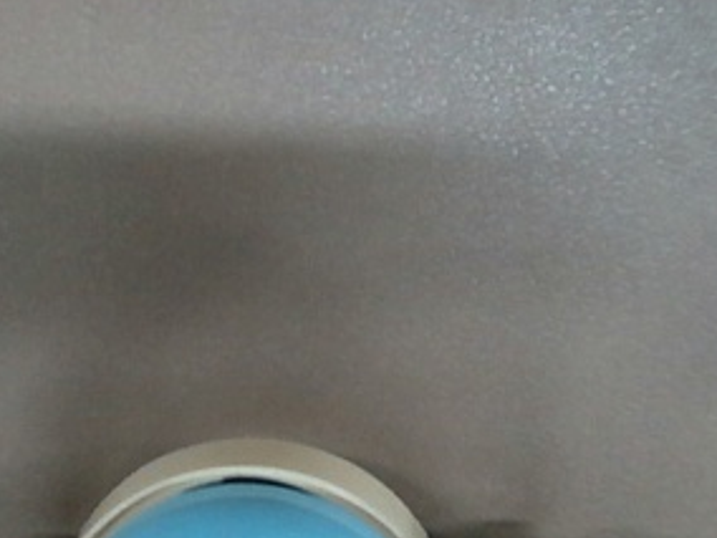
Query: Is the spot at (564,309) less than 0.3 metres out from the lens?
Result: yes
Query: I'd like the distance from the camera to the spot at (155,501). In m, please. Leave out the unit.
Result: 0.146
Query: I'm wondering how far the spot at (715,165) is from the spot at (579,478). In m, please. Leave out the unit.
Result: 0.054
